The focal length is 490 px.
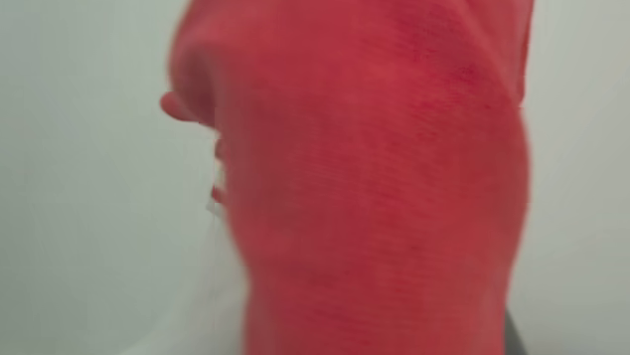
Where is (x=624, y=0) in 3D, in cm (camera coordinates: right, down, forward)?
(33.0, -19.1, 46.4)

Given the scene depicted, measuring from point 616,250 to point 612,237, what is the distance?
0.72 inches

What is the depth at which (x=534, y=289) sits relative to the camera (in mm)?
573

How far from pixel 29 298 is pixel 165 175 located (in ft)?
0.883

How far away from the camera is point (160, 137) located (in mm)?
614

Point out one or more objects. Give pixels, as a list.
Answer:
- red clothing (366, 175)

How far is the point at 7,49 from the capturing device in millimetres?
621

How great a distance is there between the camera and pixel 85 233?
67.0 cm

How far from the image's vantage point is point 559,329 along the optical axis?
582 millimetres

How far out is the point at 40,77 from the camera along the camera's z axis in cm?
62.2

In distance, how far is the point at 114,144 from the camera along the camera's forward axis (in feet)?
2.059

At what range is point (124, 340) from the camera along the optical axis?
2.314 feet

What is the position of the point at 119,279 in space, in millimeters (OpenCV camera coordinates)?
(-246, 130, 679)

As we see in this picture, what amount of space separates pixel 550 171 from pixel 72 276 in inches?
24.26

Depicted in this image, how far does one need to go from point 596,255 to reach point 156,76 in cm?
56.2
